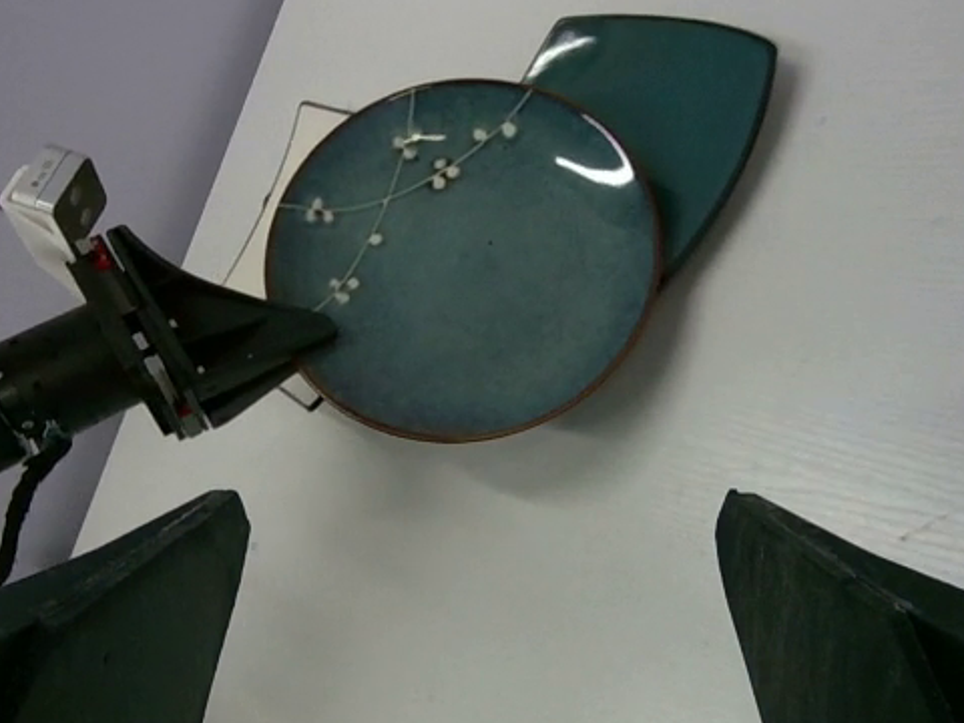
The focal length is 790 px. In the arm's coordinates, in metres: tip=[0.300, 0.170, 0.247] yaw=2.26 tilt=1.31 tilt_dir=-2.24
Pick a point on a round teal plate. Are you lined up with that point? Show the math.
Round teal plate: pixel (474, 258)
Where the gripper would land if lowered straight down: (854, 615)
Gap right in the image: about -0.148 m
Gap up in the image: about 0.196 m
Image right, in the arm's axes = (cos(yaw), sin(yaw)) = (cos(2.26), sin(2.26)) = (-0.636, 0.772)
Image up, in the arm's axes = (-sin(yaw), cos(yaw)) = (-0.772, -0.636)
Move = gap right * image right + gap up * image up = -0.148 * (-0.636, 0.772) + 0.196 * (-0.772, -0.636) = (-0.057, -0.239) m
Target = tip + move = (0.300, 0.170) + (-0.057, -0.239) = (0.243, -0.069) m
Length of the move = sqrt((-0.057)^2 + (-0.239)^2) = 0.246 m
Lined up (within 0.02 m)? 0.246 >= 0.02, so no
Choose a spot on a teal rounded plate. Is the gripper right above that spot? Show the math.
Teal rounded plate: pixel (695, 97)
Where the gripper would land if lowered straight down: (854, 615)
Gap right in the image: about -0.030 m
Gap up in the image: about 0.272 m
Image right, in the arm's axes = (cos(yaw), sin(yaw)) = (cos(2.26), sin(2.26)) = (-0.636, 0.772)
Image up, in the arm's axes = (-sin(yaw), cos(yaw)) = (-0.772, -0.636)
Move = gap right * image right + gap up * image up = -0.030 * (-0.636, 0.772) + 0.272 * (-0.772, -0.636) = (-0.191, -0.196) m
Target = tip + move = (0.300, 0.170) + (-0.191, -0.196) = (0.109, -0.026) m
Length of the move = sqrt((-0.191)^2 + (-0.196)^2) = 0.274 m
Lined up (within 0.02 m)? 0.274 >= 0.02, so no
